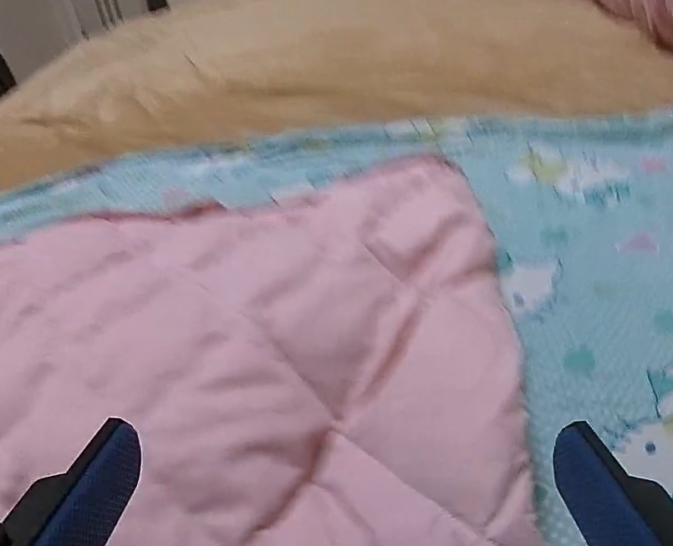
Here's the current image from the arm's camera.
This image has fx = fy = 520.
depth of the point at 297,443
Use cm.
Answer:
17.5
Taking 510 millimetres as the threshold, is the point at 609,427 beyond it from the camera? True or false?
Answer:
false
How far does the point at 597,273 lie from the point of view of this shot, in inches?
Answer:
12.6
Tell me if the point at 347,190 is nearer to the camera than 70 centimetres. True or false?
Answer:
true
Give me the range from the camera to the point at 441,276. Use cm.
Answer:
22.4
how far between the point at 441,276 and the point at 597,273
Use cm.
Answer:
16.3
